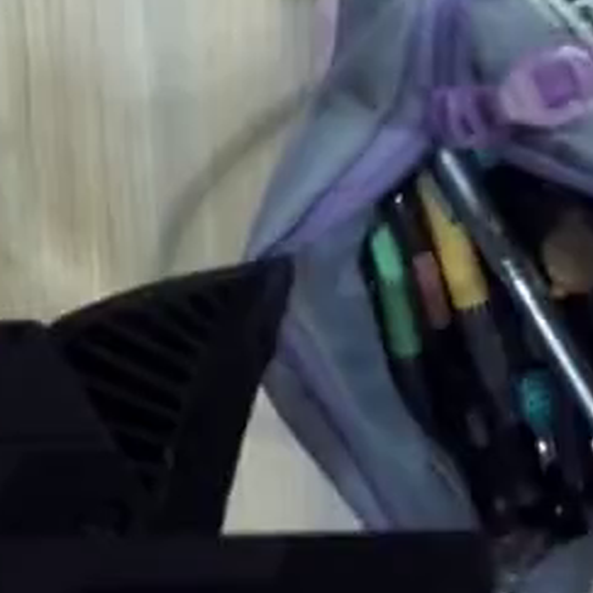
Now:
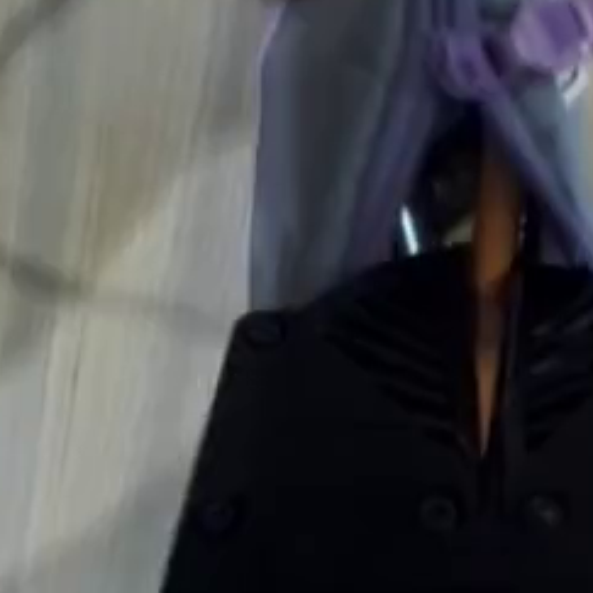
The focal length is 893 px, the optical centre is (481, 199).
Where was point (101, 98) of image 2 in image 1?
[219, 217]
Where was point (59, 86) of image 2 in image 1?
[183, 214]
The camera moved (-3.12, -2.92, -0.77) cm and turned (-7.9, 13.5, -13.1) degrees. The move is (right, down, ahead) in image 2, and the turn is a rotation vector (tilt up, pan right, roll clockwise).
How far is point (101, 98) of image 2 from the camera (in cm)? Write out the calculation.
Same point in image 1: (219, 217)
Lens distortion: small
Without the rotation = (219, 217) rotated by (7.9, -13.5, 13.1) degrees = (-17, -4)
Parallax in x = -17 - 101 = -118 px
Pixels from centre = -17 - 481 = -498 px
Depth = (focal length · move right - pixels from centre · move ahead) / parallax = (893 · (-3.12) - (-498) · (-0.77)) / (-118) = (-2786.16 - 383.46) / (-118) = -3169.62 / (-118) = 26.9 cm
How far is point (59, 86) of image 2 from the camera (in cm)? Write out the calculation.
Same point in image 1: (183, 214)
Lens distortion: small
Without the rotation = (183, 214) rotated by (7.9, -13.5, 13.1) degrees = (-60, -18)
Parallax in x = -60 - 59 = -119 px
Pixels from centre = -60 - 481 = -541 px
Depth = (focal length · move right - pixels from centre · move ahead) / parallax = (893 · (-3.12) - (-541) · (-0.77)) / (-119) = (-2786.16 - 416.57) / (-119) = -3202.73 / (-119) = 26.9 cm
